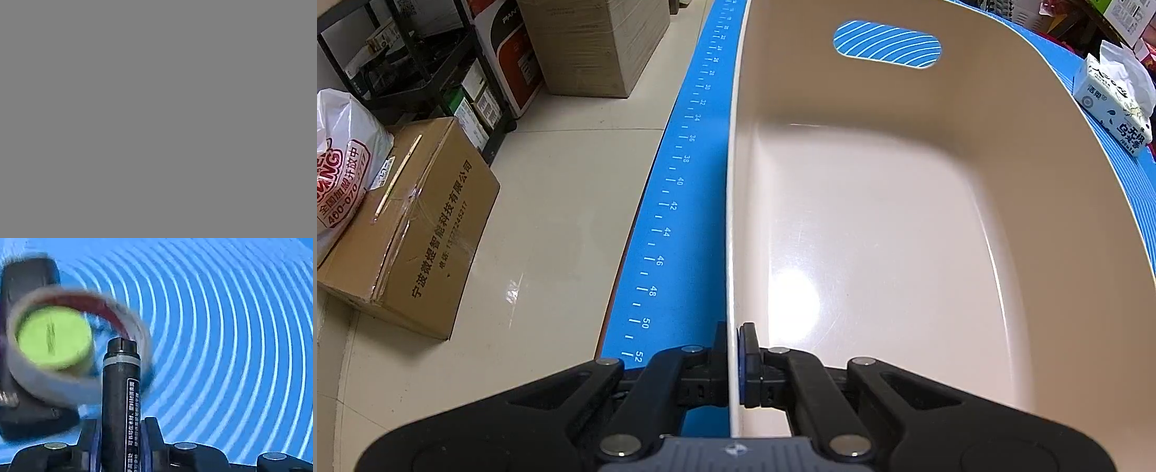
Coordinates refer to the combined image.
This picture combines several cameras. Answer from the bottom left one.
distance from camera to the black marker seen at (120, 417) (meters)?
Approximately 0.128 m.

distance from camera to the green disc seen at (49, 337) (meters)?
Approximately 0.242 m.

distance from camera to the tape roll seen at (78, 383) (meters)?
Approximately 0.223 m.

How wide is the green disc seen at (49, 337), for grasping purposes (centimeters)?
Probably around 4.7 cm.

